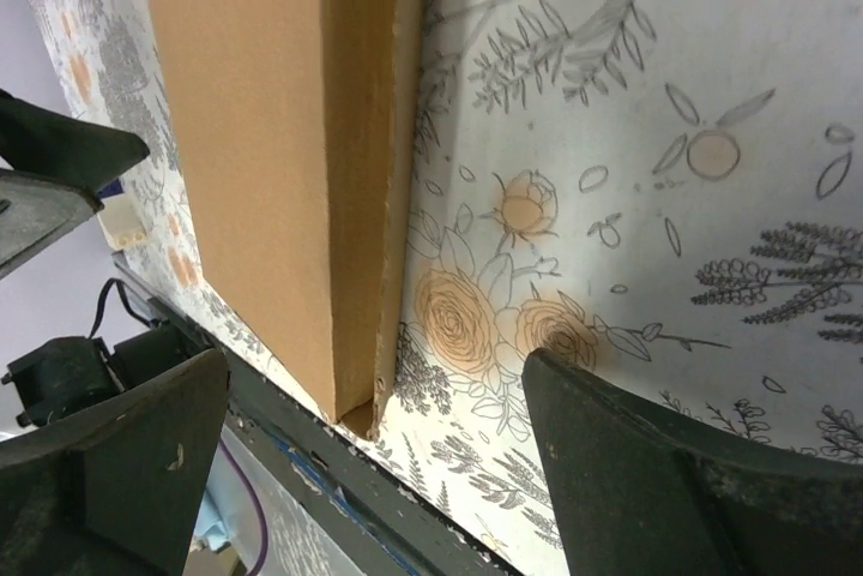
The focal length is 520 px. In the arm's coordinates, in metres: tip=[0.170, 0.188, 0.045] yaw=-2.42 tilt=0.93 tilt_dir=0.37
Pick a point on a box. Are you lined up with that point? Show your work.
Box: pixel (290, 72)
Where the gripper would land if lowered straight down: (473, 306)
Offset right in the image ≈ -0.044 m
Offset up in the image ≈ 0.069 m
Image right, in the arm's axes = (cos(yaw), sin(yaw)) = (cos(-2.42), sin(-2.42)) = (-0.751, -0.661)
Image up, in the arm's axes = (-sin(yaw), cos(yaw)) = (0.661, -0.751)
Move = offset right · image right + offset up · image up = -0.044 · (-0.751, -0.661) + 0.069 · (0.661, -0.751) = (0.079, -0.023) m
Goal = tip + move = (0.170, 0.188) + (0.079, -0.023) = (0.249, 0.165) m
Distance to move = √(0.079² + (-0.023)²) = 0.082 m
Lined up (within 0.02 m)? 0.082 ≥ 0.02, so no
